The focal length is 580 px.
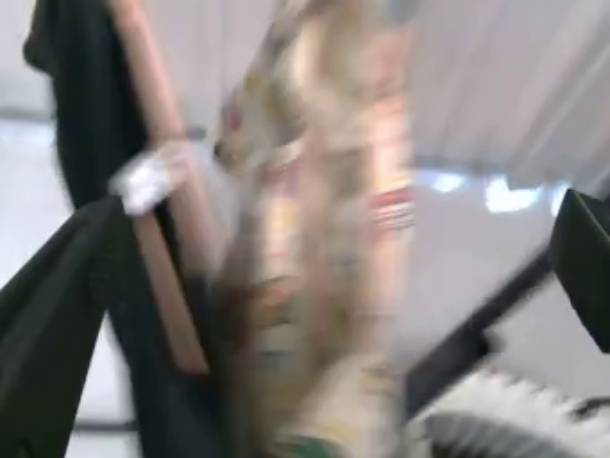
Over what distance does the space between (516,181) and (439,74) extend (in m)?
0.44

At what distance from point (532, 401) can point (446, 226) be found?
0.70 metres

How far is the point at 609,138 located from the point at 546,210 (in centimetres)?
24.4

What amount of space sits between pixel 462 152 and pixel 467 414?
0.76 meters

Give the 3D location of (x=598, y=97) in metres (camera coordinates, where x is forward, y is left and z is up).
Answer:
(1.263, -0.640, 0.288)

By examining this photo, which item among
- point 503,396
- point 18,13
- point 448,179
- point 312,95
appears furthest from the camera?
point 448,179

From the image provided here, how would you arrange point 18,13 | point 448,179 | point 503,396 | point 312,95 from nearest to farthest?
point 312,95 → point 503,396 → point 18,13 → point 448,179

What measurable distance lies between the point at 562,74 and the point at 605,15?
159 millimetres

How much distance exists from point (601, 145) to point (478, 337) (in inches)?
43.29

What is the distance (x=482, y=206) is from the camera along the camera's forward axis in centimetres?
150.5

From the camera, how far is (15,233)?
1.28m

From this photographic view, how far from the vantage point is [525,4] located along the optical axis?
1074 mm

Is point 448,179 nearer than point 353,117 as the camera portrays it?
No

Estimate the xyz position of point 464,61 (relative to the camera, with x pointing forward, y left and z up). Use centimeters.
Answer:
(120.5, -33.0, 34.9)

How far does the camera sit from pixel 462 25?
1.12m

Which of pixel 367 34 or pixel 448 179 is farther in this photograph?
pixel 448 179

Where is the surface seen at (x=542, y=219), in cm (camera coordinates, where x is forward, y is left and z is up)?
(151.5, -61.9, 2.6)

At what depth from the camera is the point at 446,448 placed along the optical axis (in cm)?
102.4

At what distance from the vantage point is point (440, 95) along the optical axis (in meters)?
1.29

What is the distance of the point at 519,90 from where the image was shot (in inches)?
49.88

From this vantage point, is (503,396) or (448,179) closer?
(503,396)

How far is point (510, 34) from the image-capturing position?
1.13 m

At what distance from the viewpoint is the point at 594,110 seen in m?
1.30
